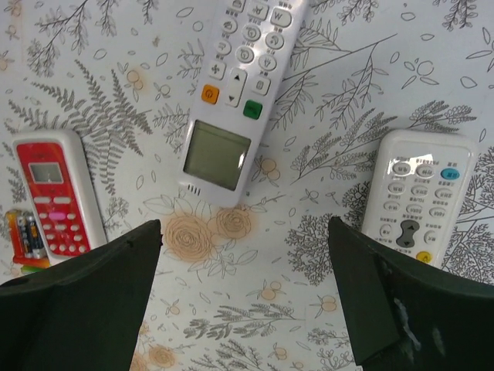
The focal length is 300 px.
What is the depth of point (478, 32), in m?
0.16
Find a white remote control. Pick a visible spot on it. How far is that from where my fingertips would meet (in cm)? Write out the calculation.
Where the fingertips would meet: at (244, 228), depth: about 14.9 cm
White remote control: at (424, 169), depth: about 16.3 cm
Ahead = object depth - fingertip depth = 16.3 - 14.9 = 1.4 cm
Right of the fingertips: about 9.8 cm
Down from the fingertips: about -3.0 cm
Total distance = sqrt(ahead^2 + right^2 + down^2) = sqrt(1.4^2 + 9.8^2 + (-3.0)^2) = 10.3 cm
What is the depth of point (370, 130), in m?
0.18
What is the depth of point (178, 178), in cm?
20.0
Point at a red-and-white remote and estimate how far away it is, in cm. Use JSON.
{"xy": [50, 156], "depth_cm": 22.0}
